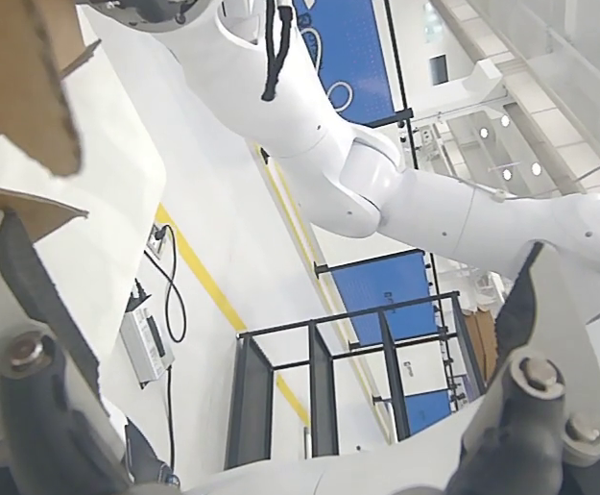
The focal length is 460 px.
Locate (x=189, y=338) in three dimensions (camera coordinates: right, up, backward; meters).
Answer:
(-0.447, -0.368, -1.871)

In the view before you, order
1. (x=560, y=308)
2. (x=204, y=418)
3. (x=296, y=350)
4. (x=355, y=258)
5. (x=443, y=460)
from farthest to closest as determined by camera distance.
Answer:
(x=355, y=258)
(x=296, y=350)
(x=204, y=418)
(x=443, y=460)
(x=560, y=308)

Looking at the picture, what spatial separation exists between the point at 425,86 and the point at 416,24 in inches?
33.93

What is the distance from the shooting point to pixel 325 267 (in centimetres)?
411.8

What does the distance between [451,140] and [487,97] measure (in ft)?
2.24

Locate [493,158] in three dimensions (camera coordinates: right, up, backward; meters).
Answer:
(2.473, 1.137, -5.812)

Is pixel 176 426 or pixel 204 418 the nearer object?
pixel 176 426

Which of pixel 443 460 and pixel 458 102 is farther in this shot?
pixel 458 102

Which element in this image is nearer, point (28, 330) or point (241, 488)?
point (28, 330)

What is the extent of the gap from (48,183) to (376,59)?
284.0 centimetres

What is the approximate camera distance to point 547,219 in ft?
1.62

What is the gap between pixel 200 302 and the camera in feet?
6.68

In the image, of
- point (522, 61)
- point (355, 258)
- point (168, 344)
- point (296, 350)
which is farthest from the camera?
point (522, 61)

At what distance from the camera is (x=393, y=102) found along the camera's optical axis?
313.1 cm

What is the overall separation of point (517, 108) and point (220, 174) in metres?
4.51

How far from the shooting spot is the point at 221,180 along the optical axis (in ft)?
8.67

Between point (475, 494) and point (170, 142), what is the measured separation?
219.6 centimetres

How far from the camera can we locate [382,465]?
44.8cm

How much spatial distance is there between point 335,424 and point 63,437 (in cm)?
221.7

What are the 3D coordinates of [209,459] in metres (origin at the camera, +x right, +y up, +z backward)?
(-0.355, -0.833, -1.826)

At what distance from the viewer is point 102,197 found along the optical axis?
50.2cm

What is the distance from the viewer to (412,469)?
16.52 inches

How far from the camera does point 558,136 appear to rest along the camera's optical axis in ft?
16.89
